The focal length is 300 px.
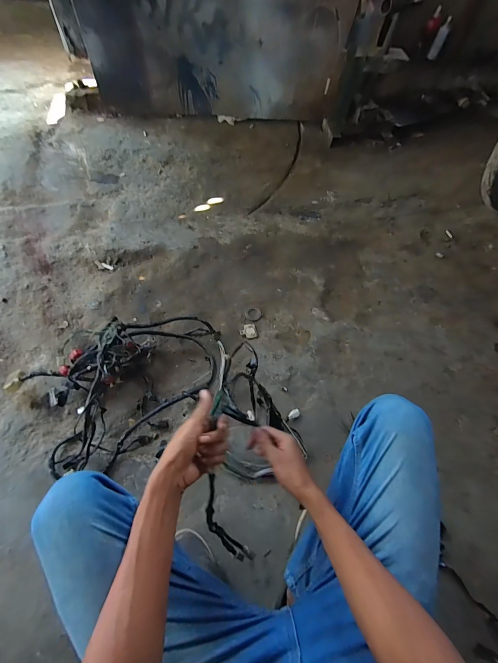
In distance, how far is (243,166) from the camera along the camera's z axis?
4.504 feet

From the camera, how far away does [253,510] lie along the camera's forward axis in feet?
2.375

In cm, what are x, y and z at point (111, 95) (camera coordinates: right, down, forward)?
(-63.1, -108.6, 137.7)

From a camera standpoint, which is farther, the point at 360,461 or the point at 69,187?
the point at 69,187

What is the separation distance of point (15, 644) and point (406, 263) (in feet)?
4.840

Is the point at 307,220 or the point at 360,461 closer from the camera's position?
the point at 360,461

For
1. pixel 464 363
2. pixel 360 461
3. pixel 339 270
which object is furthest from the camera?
pixel 339 270

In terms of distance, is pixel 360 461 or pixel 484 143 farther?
pixel 484 143

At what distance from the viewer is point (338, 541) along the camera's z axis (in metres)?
0.429

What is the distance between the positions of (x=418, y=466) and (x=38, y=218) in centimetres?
145.5

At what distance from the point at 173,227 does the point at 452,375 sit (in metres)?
1.094

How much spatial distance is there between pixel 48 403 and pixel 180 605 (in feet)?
2.091

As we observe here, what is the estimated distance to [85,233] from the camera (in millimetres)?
1146

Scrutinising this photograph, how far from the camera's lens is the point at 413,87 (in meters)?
1.691

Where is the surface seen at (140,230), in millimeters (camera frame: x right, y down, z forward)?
(-416, -388, 1153)

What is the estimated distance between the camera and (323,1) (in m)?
1.183

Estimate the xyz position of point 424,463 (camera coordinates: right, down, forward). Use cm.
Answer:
(27.4, 20.7, 47.0)

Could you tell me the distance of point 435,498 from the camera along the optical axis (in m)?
0.466

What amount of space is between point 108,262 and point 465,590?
1.356 meters

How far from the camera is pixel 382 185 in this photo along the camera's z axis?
135.3 centimetres

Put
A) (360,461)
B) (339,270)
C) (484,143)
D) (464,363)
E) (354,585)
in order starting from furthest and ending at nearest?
(484,143) → (339,270) → (464,363) → (360,461) → (354,585)

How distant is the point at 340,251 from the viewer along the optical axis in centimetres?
117.9

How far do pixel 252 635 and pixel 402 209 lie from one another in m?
1.492
